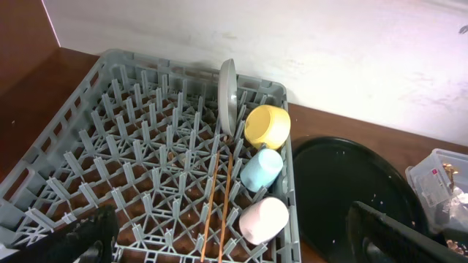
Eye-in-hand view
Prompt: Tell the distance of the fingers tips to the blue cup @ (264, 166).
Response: approx 38.2 centimeters

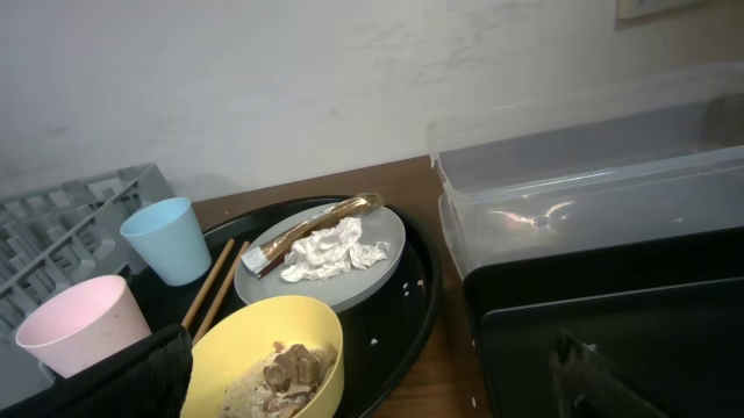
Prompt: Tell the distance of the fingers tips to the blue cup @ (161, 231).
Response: approx 38.0 centimeters

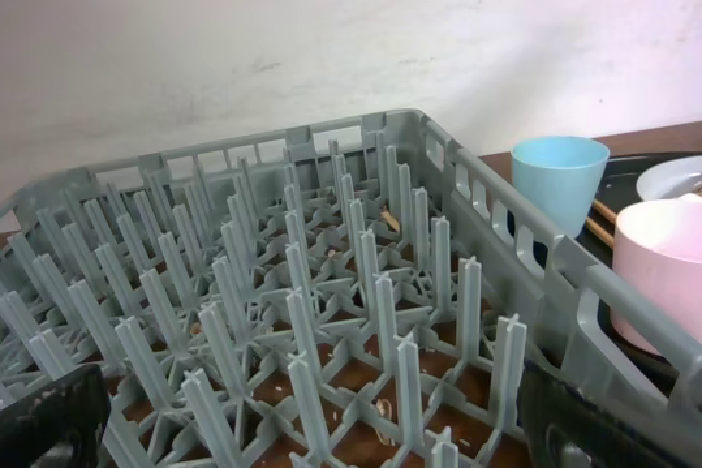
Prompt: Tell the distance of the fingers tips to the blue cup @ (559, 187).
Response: approx 34.7 centimeters

